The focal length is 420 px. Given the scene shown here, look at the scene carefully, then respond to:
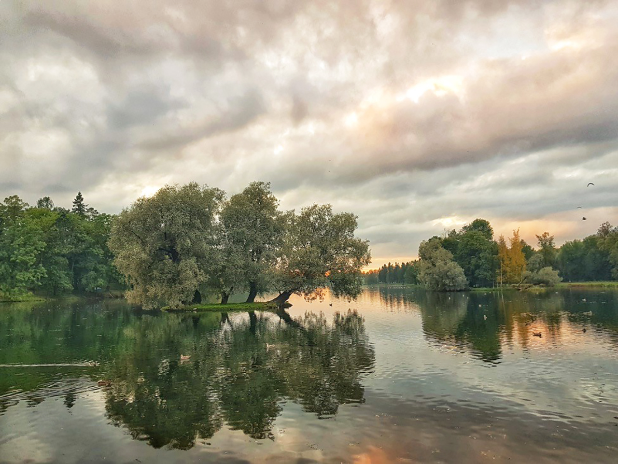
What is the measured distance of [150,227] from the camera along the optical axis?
250 ft

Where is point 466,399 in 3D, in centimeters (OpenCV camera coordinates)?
(806, 860, 2134)

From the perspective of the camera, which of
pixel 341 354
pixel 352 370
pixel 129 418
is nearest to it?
pixel 129 418

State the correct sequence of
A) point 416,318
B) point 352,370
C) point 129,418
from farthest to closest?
point 416,318 > point 352,370 > point 129,418

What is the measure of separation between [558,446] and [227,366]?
69.9ft

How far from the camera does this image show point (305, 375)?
2712 centimetres

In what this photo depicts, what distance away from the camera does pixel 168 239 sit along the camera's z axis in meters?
77.6

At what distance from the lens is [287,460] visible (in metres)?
15.1

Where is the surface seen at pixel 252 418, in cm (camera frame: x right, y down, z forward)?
(-261, 867, 1931)

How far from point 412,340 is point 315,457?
89.9ft

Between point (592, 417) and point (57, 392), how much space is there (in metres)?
27.6

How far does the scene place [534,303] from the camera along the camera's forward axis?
254ft

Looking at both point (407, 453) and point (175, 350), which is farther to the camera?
point (175, 350)

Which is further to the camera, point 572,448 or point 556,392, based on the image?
point 556,392

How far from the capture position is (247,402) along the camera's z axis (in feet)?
70.9

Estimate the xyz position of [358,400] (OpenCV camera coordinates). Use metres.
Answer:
(2.60, 8.77, 21.64)

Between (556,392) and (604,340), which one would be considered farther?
(604,340)

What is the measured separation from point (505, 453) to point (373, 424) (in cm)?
532

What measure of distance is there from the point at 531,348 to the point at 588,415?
16429 mm

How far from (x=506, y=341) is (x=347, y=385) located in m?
21.3

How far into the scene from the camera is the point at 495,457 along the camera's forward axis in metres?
14.9

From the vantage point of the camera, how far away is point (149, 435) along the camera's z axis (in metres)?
17.7

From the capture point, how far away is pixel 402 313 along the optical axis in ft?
230
